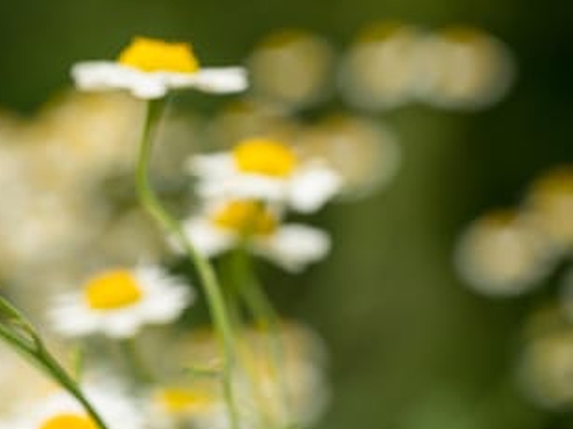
What's the camera depth reading for the yellow pollen disc at [159, 56]? 26.5 cm
Before I go further, how long is the white daisy flower at [156, 71]? 2.1 cm
